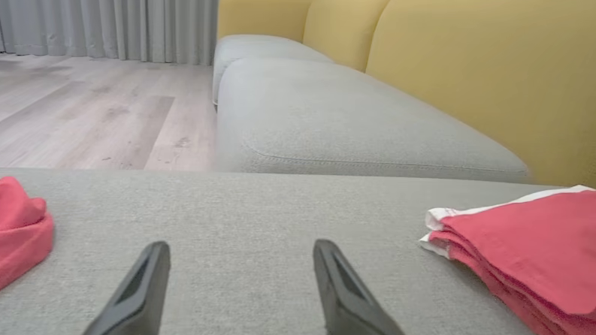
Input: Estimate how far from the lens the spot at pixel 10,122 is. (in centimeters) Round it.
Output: 152 cm.
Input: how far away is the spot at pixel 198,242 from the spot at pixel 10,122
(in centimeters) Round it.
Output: 178 cm.
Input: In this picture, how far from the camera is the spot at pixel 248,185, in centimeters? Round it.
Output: 38 cm.
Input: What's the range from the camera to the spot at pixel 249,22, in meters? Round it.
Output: 2.71 m.
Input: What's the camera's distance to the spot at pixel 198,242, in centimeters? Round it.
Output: 26 cm.
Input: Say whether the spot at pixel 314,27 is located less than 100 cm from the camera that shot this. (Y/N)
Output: N.
